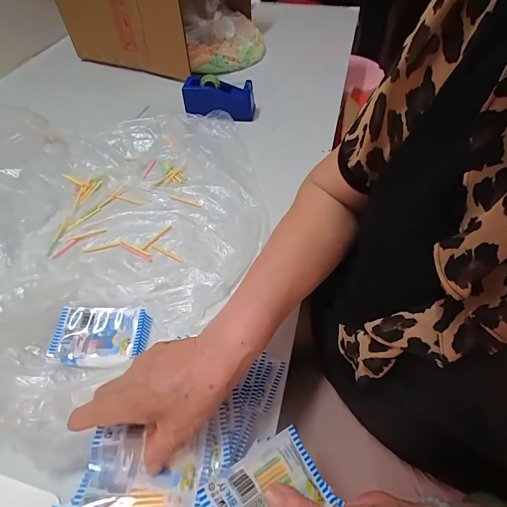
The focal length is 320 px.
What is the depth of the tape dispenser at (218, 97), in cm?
69.1
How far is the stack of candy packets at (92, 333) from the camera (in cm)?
39.9
